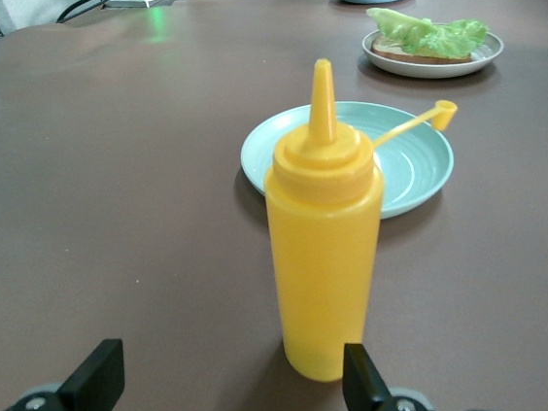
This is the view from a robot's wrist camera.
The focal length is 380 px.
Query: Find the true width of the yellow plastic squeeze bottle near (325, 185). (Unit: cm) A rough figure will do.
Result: The yellow plastic squeeze bottle near (325, 185): about 4 cm.
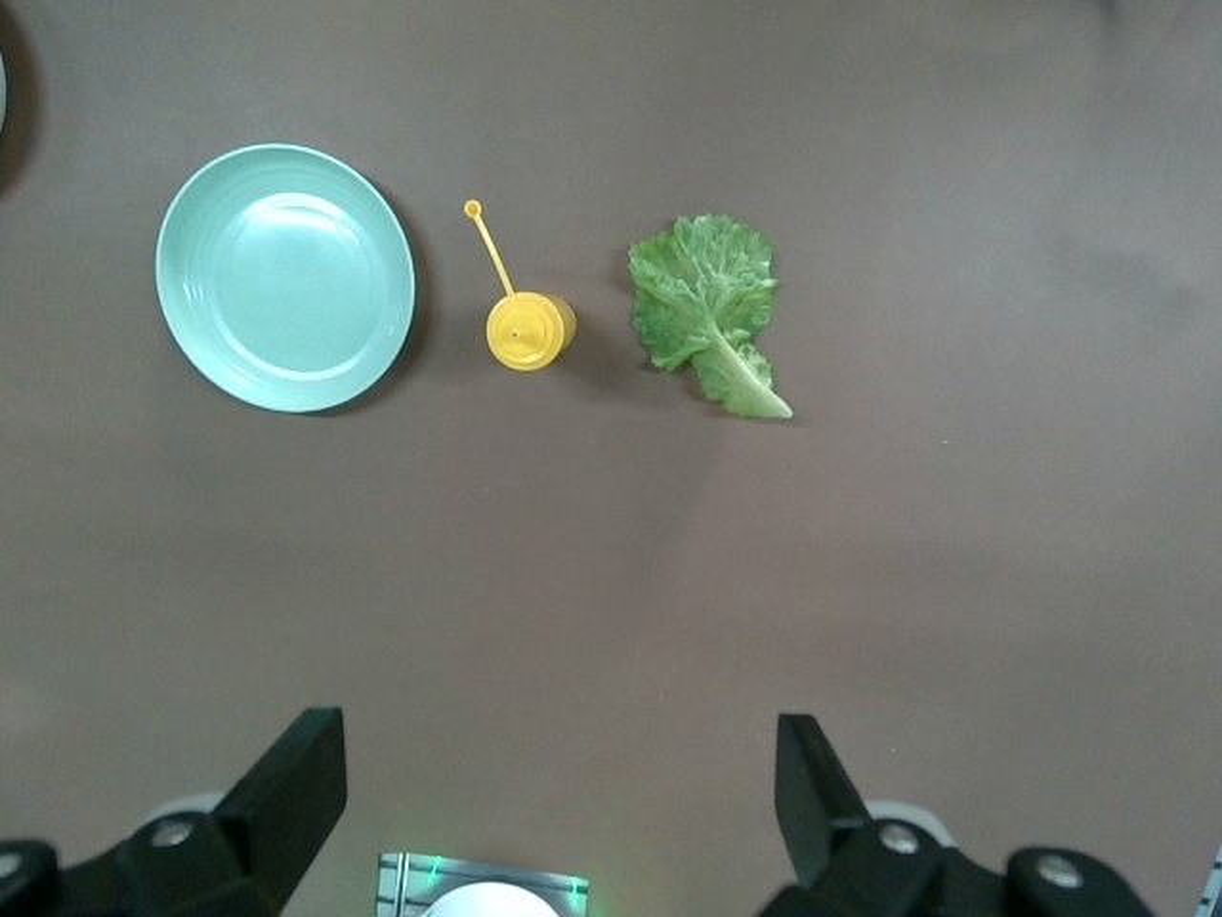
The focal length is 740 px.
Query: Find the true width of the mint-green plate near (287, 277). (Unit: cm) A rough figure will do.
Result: The mint-green plate near (287, 277): about 20 cm.
